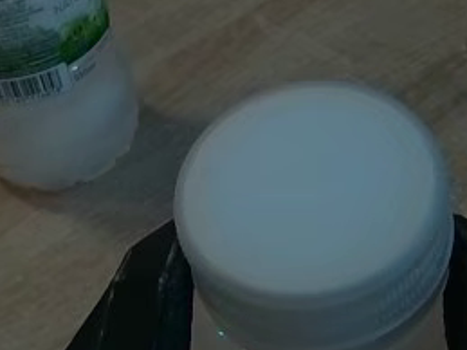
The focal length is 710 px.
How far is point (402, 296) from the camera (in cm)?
8.8
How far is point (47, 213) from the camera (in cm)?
26.9
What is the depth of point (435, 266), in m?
0.091
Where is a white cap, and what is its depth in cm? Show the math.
Position in the image: (314, 199)
Edge pixels: (181, 241), (449, 196)
Apparent size = √((449 - 181)² + (241 - 196)²) = 272 px
Real size ≈ 3.5 cm
Distance from the camera = focal length · real size / apparent size = 710 · 3.5 / 272 = 9.1 cm
